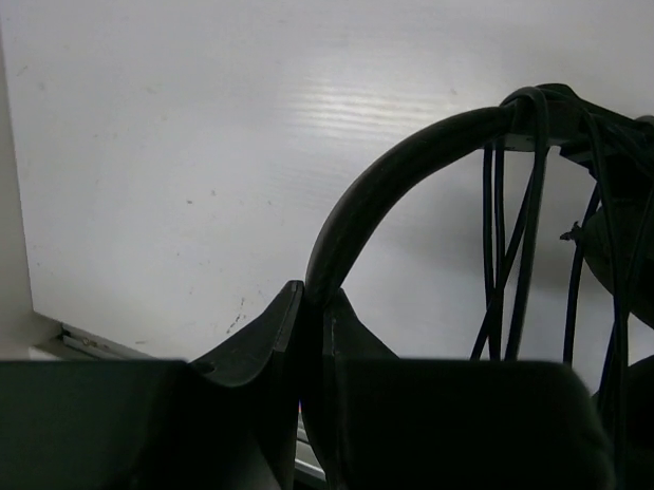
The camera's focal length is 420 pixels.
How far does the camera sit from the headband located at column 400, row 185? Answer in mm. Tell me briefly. Depth: 122 mm.
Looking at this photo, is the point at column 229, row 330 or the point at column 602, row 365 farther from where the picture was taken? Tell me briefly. The point at column 229, row 330, by depth.
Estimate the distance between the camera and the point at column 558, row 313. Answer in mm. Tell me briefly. Roughly 253 mm from the viewpoint.
